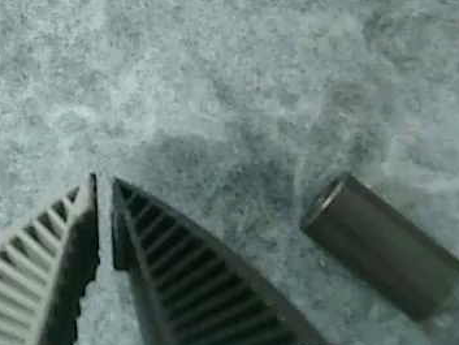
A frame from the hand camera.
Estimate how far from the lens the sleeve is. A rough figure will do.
Approximately 13 cm

